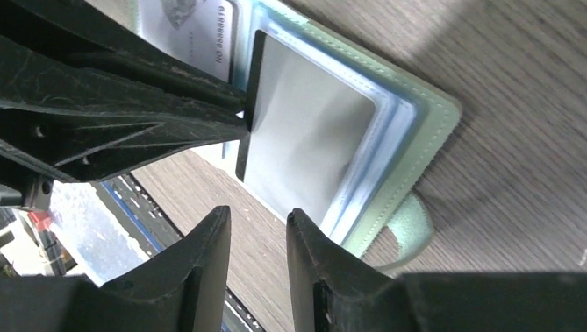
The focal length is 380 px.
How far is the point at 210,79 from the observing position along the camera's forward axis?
151mm

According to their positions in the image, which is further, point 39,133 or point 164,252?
point 39,133

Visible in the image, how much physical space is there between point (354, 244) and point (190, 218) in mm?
153

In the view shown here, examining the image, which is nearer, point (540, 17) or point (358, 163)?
point (540, 17)

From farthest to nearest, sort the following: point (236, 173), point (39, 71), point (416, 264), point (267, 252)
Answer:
point (267, 252) → point (236, 173) → point (416, 264) → point (39, 71)

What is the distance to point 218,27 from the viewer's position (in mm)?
152

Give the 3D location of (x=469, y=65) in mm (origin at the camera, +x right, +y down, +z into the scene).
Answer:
(49, -28, 110)

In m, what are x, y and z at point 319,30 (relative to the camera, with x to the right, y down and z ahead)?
(0.008, -0.045, 0.127)

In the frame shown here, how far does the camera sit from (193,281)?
0.08m

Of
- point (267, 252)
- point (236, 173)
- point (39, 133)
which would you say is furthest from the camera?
point (267, 252)

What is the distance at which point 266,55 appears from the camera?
142mm

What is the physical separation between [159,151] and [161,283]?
0.10 meters

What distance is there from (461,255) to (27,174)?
0.578 ft

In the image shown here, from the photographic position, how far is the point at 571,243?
11.8cm

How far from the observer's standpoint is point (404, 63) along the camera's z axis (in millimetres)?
121

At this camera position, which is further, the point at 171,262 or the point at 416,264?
the point at 416,264

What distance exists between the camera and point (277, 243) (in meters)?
0.22

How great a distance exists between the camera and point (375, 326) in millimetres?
45

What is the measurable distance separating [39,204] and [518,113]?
0.581 feet

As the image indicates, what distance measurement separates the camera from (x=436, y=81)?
0.386 feet

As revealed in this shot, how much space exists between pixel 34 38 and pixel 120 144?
53mm

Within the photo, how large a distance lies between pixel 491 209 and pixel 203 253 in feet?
0.31

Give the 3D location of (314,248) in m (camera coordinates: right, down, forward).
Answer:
(0.005, 0.021, 0.099)
